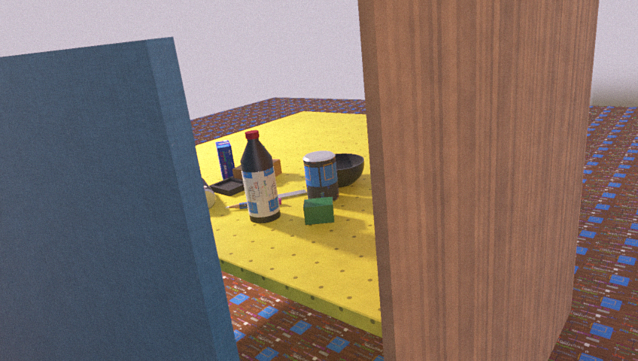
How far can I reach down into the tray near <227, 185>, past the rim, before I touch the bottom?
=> Around 0.8 cm.
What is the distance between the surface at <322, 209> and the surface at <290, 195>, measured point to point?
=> Around 18.7 cm.
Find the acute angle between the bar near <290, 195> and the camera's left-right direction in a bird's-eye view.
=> Around 15 deg.
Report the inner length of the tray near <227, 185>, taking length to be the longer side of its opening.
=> Around 7.0 cm.
